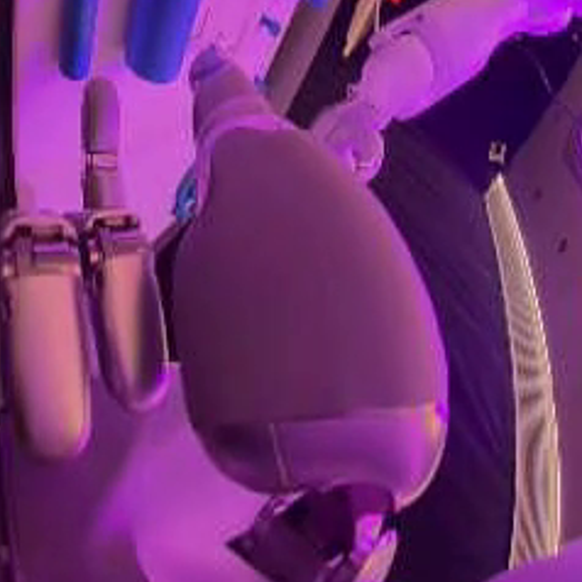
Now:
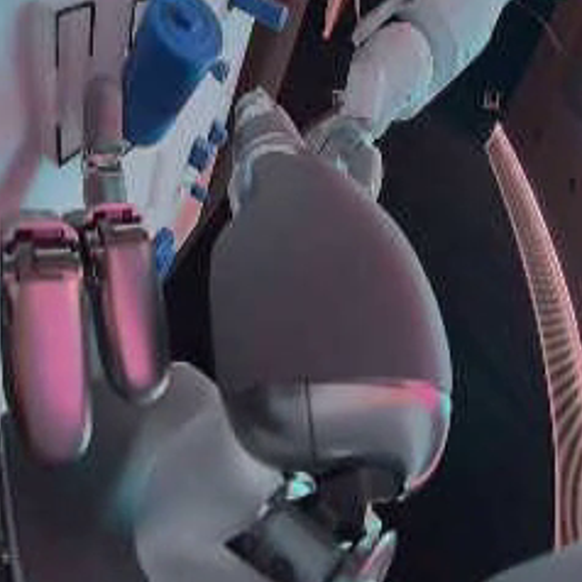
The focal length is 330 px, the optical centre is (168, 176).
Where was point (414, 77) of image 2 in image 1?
[417, 84]
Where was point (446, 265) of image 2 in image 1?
[434, 293]
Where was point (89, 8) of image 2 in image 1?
out of view
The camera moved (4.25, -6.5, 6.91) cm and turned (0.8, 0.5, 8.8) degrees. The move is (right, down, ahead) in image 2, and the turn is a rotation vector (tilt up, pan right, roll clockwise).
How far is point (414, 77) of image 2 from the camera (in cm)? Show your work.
Same point in image 1: (417, 84)
Lens distortion: too large to triangulate
Depth ~ 29.2 cm
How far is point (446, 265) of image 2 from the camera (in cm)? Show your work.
Same point in image 1: (434, 293)
Lens distortion: too large to triangulate
Depth ~ 126.0 cm
